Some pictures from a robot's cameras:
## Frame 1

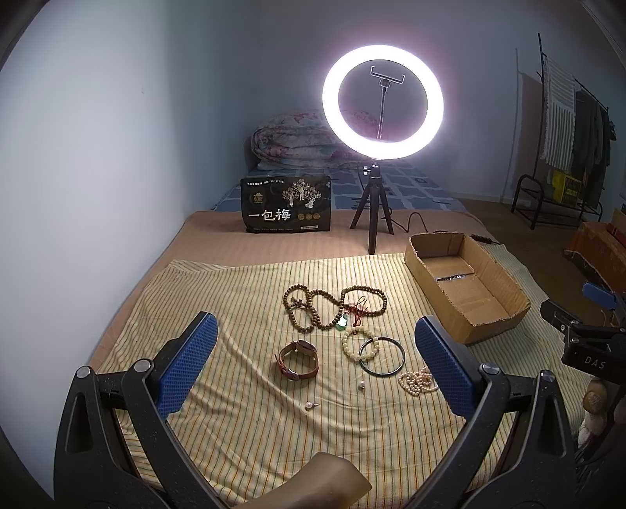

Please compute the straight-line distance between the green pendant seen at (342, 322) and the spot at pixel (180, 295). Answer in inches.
12.6 in

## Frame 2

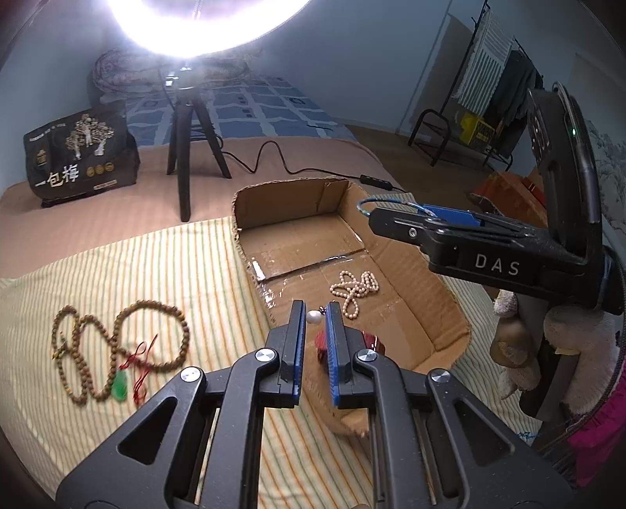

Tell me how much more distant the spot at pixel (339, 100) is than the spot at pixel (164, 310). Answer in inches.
54.0 in

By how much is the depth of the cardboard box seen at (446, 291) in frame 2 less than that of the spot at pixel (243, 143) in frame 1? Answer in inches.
38.1 in

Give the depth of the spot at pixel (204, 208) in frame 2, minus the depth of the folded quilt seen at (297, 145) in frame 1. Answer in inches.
-35.6 in

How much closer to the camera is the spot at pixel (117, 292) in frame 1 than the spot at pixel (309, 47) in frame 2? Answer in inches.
31.2 in

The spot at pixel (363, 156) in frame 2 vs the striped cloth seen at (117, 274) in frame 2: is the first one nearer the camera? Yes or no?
no

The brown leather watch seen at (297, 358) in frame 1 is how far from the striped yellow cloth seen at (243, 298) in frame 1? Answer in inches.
6.6 in

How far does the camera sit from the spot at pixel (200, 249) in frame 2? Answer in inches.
10.5 in

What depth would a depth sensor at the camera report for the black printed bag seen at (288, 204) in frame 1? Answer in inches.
24.5 in

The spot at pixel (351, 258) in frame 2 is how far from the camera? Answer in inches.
12.2 in

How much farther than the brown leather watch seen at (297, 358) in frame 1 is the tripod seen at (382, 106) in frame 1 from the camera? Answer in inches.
4.4 in

